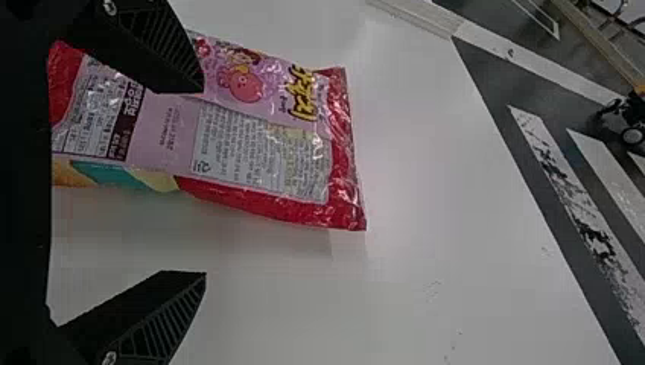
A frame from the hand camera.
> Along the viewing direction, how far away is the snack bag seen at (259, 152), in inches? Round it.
9 inches
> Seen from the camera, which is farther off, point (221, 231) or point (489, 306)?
Point (489, 306)
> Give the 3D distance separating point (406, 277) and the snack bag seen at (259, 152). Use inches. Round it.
6 inches
